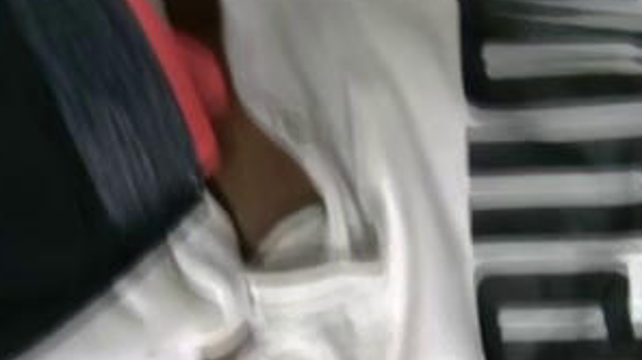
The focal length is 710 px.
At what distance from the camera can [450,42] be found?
1.066ft

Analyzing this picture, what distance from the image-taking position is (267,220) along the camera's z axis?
31.6 cm

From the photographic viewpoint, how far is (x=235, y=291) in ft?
0.937

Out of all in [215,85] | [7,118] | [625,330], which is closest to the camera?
[7,118]

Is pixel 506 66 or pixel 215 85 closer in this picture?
pixel 215 85

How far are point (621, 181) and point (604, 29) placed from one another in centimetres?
6.6

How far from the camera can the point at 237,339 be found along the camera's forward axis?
0.309m

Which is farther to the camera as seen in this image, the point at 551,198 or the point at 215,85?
the point at 551,198

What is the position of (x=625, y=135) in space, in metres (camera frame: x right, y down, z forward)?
(0.129, -0.018, 0.318)

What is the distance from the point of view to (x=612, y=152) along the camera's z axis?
0.318 metres

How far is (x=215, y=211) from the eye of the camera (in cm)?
30.0

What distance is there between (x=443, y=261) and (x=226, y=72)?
12.9 cm

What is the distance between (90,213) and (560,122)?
0.204 metres

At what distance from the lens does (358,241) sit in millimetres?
314

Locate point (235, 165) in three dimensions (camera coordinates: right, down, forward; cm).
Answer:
(-3.9, -0.6, 31.9)

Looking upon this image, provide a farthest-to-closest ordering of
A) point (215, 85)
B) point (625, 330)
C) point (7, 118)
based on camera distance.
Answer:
point (625, 330) → point (215, 85) → point (7, 118)

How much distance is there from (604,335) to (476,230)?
70 mm

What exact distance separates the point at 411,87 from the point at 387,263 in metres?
0.078

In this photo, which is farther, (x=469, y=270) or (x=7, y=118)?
(x=469, y=270)

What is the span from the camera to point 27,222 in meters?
0.220

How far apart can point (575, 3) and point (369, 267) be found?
5.72 inches

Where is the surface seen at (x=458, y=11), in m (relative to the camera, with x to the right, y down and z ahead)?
(0.059, -0.073, 0.327)

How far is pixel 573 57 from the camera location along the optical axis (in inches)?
12.72
